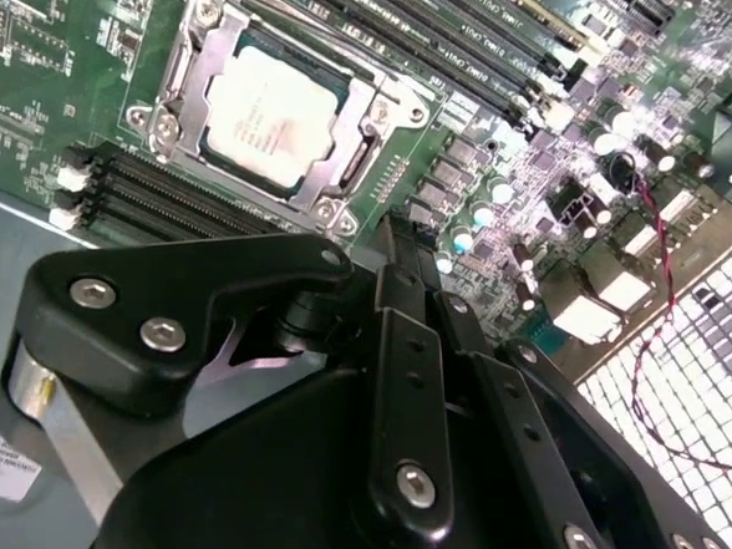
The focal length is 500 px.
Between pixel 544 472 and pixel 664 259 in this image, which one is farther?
pixel 664 259

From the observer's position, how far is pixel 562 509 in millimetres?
69

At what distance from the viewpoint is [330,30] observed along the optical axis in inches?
6.75

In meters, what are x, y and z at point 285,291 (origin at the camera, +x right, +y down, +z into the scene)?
(-0.016, 0.004, 0.101)

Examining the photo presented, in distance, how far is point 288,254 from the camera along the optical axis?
10.4 cm

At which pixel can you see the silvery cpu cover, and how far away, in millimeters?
[330, 207], 204 millimeters

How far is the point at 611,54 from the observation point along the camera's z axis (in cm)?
17.3

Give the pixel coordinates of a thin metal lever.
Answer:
[341,49]

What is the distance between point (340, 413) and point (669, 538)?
0.182ft

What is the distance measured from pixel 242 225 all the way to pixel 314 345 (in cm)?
11.6

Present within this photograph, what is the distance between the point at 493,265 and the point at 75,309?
18.6 centimetres

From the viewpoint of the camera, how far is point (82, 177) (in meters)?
0.191

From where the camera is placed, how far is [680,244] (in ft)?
0.636

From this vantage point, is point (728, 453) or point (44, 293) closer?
point (44, 293)

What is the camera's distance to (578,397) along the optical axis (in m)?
0.108

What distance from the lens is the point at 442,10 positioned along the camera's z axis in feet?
0.545

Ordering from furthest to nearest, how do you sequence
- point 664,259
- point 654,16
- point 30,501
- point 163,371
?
point 664,259 > point 654,16 > point 30,501 > point 163,371

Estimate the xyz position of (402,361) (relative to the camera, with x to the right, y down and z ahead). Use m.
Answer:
(0.006, 0.015, 0.085)

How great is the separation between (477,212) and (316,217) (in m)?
0.066
